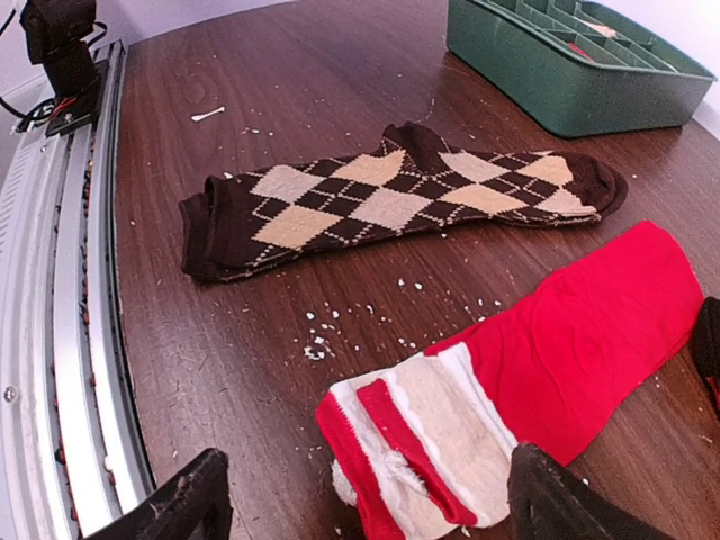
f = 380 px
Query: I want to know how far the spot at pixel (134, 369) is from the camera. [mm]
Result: approximately 174 millimeters
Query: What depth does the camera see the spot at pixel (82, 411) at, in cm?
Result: approximately 15.6 centimeters
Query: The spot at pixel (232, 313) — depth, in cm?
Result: approximately 19.7 centimeters
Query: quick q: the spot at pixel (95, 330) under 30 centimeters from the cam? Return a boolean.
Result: true
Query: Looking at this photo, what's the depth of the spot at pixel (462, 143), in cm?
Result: approximately 29.0 centimeters
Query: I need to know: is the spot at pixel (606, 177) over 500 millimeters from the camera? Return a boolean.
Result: false
